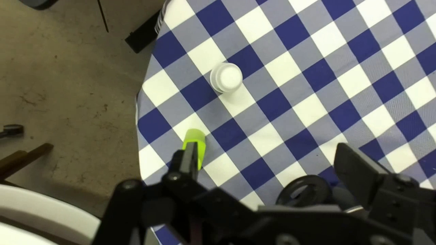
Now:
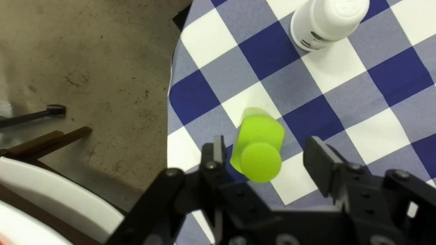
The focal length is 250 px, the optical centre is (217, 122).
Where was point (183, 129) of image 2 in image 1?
[149, 146]
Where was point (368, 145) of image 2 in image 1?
[261, 144]
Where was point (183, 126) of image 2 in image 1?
[149, 144]
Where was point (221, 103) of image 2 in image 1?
[172, 127]
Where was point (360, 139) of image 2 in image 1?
[256, 142]
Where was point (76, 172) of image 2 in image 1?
[39, 188]
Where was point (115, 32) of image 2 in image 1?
[70, 51]
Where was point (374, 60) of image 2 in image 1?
[259, 95]
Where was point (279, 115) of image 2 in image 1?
[208, 132]
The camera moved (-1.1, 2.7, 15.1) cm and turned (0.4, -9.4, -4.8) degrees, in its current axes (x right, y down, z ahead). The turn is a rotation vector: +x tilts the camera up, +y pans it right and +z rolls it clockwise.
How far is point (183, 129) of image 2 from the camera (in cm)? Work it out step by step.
Match in image 1: (149, 146)
Lens distortion: small
With the camera's turn undone = (149, 146) rotated by (-0.4, 9.4, 4.8) degrees = (190, 143)
Shift in y = 143 - 129 = 14 px
Pixels from centre = 143 - 122 = 21 px
Depth = (focal length * move down - pixels from centre * move ahead) / shift = (250 * 2.7 - 21 * 15.1) / 14 = (675 - 317.1) / 14 = 357.9 / 14 = 25.6 cm
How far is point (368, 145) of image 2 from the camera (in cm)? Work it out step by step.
Match in image 1: (261, 144)
Lens distortion: small
With the camera's turn undone = (261, 144) rotated by (-0.4, 9.4, 4.8) degrees = (303, 152)
Shift in x = 303 - 368 = -65 px
Pixels from centre = 303 - 217 = 86 px
Depth = (focal length * move right - pixels from centre * move ahead) / shift = (250 * (-1.1) - 86 * 15.1) / (-65) = (-275 - 1298.6) / (-65) = -1573.6 / (-65) = 24.2 cm
